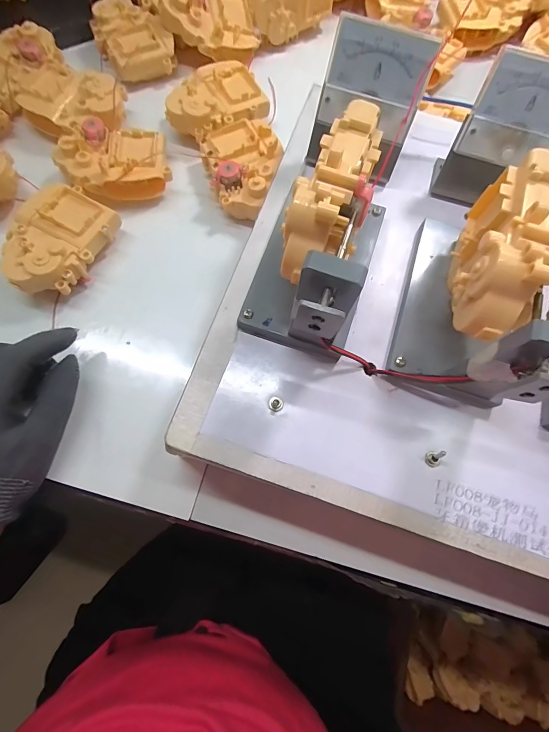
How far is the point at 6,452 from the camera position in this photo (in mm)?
226

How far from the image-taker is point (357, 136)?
0.602ft

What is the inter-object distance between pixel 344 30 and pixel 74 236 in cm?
23.9

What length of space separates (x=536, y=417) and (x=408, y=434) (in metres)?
0.081

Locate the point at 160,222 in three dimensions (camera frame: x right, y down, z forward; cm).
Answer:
(-10.6, -13.3, 33.1)

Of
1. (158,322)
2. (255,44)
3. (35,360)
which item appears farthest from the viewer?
(255,44)

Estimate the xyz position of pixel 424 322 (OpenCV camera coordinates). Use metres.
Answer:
(0.096, -0.028, 0.230)

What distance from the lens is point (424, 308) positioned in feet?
0.764

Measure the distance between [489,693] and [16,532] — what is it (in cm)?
94.3

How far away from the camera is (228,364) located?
0.224 meters

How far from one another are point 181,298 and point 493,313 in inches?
9.20

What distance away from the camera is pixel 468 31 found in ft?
1.351

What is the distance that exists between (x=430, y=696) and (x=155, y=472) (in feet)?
2.809

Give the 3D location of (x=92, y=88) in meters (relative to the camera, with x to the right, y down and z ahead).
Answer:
(-0.170, -0.259, 0.331)

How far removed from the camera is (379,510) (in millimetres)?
201

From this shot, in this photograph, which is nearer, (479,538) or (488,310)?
(488,310)

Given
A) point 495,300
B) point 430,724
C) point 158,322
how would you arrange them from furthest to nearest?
point 430,724 > point 158,322 > point 495,300

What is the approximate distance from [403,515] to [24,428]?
0.245 metres

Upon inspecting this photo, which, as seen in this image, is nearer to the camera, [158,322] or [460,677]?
[158,322]

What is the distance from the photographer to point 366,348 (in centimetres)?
23.1

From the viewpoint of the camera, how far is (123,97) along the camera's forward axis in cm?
35.0

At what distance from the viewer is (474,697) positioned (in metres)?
0.728

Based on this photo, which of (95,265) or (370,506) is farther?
(95,265)
